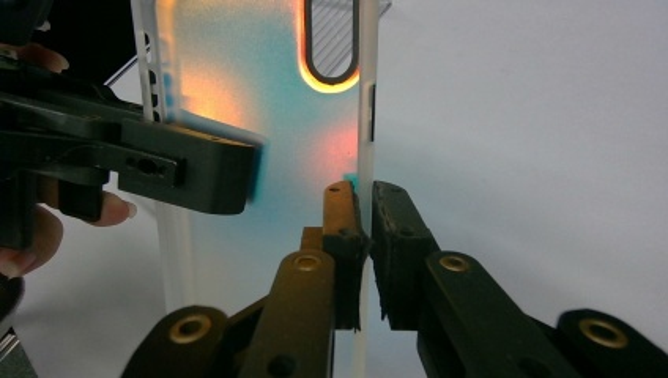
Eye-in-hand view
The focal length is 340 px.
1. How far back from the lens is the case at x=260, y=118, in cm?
~9.2 cm
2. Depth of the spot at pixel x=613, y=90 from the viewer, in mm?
~214 mm
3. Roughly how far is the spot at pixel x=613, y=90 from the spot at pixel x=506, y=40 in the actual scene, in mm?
~82 mm
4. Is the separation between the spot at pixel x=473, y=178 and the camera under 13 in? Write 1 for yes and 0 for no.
1
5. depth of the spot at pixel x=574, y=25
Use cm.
~24.9 cm
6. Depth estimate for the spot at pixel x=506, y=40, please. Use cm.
~26.1 cm
